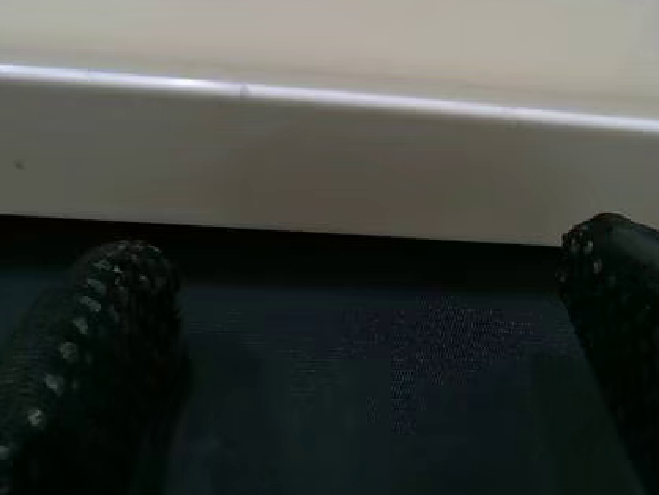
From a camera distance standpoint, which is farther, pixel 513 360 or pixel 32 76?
pixel 513 360

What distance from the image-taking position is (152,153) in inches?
3.77

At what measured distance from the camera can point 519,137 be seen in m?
0.095

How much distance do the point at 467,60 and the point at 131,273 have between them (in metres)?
0.101

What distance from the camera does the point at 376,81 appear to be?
15.1 centimetres

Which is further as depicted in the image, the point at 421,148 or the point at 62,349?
the point at 421,148

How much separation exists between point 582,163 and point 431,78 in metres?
0.063

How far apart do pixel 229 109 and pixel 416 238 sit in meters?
0.047

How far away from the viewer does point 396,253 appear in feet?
0.397

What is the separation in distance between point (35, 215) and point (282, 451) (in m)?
0.056

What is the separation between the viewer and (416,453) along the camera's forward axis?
106 millimetres

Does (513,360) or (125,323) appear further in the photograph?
(513,360)

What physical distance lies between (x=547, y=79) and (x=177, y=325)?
0.365ft

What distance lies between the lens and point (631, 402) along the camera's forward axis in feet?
0.262

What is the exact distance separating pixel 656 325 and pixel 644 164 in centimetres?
3.6

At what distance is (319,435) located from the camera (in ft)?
0.345

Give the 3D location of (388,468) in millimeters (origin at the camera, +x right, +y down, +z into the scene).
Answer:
(9, 35, 103)

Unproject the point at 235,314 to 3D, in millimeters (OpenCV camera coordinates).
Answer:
(-16, 12, 113)

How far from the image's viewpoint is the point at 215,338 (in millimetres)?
108

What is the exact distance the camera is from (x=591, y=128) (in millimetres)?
94

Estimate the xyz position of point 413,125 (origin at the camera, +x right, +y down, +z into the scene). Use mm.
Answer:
(12, -18, 93)
